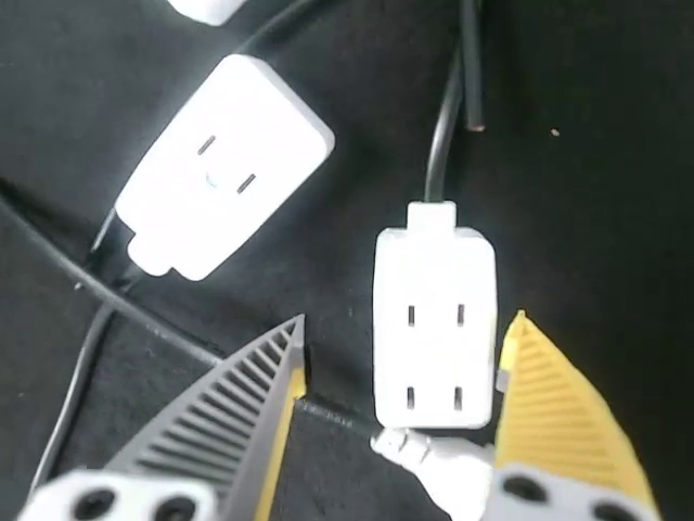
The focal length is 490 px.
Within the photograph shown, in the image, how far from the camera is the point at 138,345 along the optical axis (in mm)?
145

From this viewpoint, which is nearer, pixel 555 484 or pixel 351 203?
pixel 555 484

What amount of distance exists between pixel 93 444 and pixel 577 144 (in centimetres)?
16.5

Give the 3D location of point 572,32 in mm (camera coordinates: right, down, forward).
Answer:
(57, -54, 120)

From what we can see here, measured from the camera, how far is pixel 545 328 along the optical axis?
0.140 meters

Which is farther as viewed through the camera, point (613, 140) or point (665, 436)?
point (665, 436)

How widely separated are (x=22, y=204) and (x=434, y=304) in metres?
0.114

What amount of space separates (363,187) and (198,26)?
5.7 cm

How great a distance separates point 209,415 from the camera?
0.093 meters

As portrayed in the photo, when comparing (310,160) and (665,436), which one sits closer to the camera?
(310,160)

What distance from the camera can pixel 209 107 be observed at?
0.108 m

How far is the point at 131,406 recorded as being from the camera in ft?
0.495

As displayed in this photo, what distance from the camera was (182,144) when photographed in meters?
0.110

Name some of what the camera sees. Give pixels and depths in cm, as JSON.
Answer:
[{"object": "four-slot socket", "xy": [434, 327], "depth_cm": 11.5}]

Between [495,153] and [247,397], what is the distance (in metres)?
0.085

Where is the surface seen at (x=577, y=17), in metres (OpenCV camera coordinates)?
(0.058, -0.057, 0.119)

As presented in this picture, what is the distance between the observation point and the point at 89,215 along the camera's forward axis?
13.6cm

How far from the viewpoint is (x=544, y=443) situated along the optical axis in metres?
0.085
